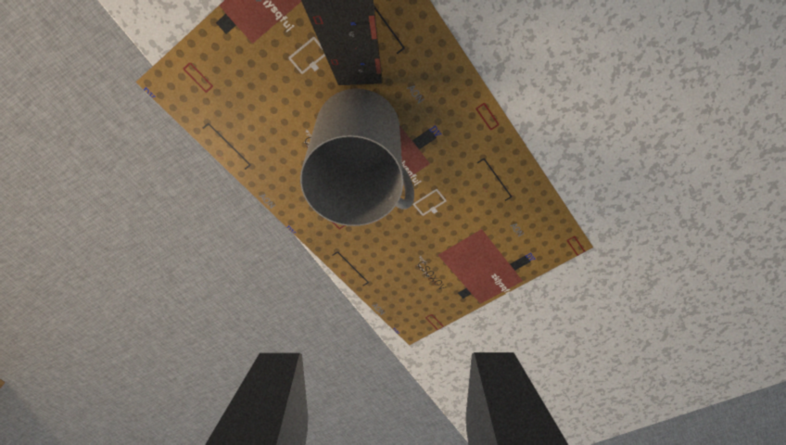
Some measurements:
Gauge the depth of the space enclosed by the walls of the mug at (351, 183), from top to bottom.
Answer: 11.9 centimeters
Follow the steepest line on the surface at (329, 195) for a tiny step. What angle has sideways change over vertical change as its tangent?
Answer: 0 degrees
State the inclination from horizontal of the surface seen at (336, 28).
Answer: 57 degrees
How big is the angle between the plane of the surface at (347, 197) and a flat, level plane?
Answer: 90 degrees
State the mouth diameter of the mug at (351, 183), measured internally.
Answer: 9.2 centimeters
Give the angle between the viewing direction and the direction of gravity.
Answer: 33 degrees
